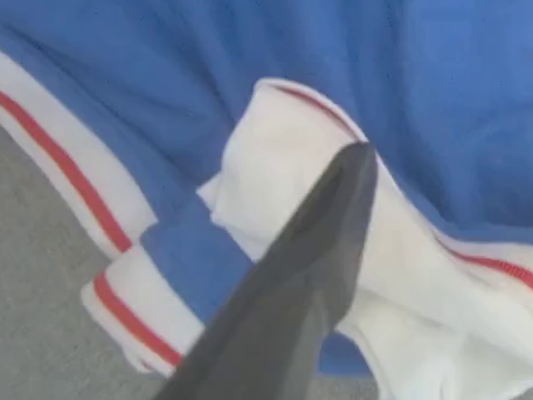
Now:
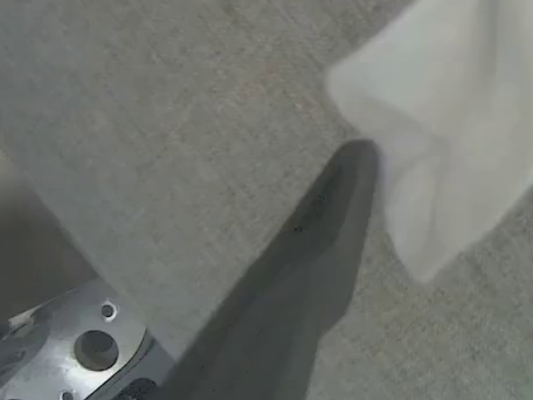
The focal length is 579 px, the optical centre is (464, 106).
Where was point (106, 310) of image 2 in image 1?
out of view
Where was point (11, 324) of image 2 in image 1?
out of view
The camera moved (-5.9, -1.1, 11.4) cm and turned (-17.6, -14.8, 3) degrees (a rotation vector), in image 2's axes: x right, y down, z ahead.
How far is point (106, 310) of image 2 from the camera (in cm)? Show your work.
Same point in image 1: out of view, so can't triangulate
Depth ~ 37.3 cm
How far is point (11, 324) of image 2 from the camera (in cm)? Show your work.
Same point in image 1: out of view, so can't triangulate
Depth ~ 30.6 cm
